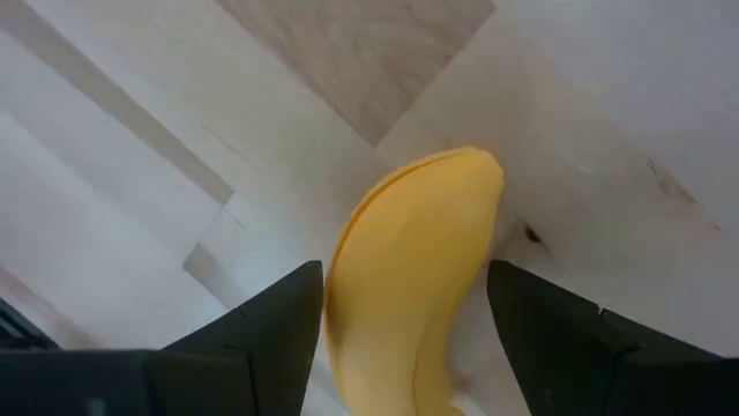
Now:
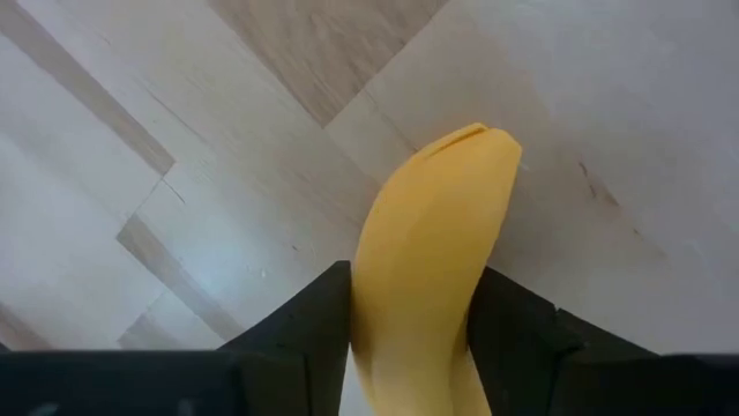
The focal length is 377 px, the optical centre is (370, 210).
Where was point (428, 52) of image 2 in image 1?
[475, 63]
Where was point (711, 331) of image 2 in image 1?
out of view
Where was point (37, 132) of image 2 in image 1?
[109, 173]
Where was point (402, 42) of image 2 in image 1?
[448, 56]
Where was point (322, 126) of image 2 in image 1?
[372, 145]
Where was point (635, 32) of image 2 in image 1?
[700, 19]
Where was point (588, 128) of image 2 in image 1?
[652, 124]
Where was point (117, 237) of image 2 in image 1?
[183, 265]
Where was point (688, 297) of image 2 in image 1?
out of view
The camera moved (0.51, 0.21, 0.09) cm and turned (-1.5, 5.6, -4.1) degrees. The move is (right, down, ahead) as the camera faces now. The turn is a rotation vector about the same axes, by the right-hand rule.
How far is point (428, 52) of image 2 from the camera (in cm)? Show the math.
In image 1: (475, 63)
Lens distortion: small
Corrected for the turn = (475, 63) rotated by (1.5, -5.6, 4.1) degrees = (447, 62)
Parallax in x = 447 − 428 = 19 px
Pixels from centre = 447 − 370 = 77 px
Depth = (focal length × move right − pixels from centre × move ahead) / parallax = (377 × 0.51 − 77 × 0.09) / 19 = (192.27 − 6.93) / 19 = 185.34 / 19 = 9.8 cm
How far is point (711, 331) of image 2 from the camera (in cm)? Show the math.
In image 1: out of view, so can't triangulate
Depth by eye ≈ 10.5 cm
